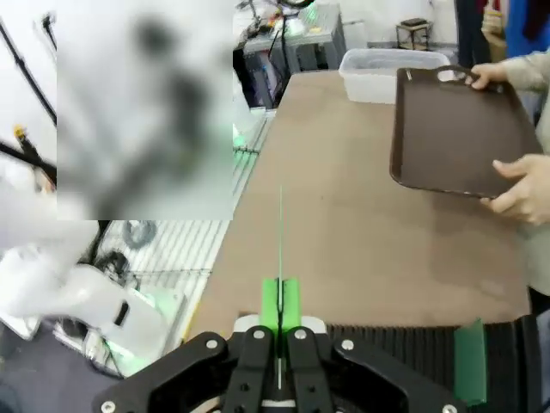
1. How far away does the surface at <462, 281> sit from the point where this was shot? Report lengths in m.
around 0.451 m
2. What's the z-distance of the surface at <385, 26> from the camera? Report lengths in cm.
around 264.3 cm
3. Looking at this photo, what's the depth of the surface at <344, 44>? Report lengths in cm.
around 240.5 cm
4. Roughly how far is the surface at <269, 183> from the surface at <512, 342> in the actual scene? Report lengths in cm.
around 59.2 cm
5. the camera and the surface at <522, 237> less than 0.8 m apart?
yep
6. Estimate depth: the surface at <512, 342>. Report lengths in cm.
around 34.3 cm
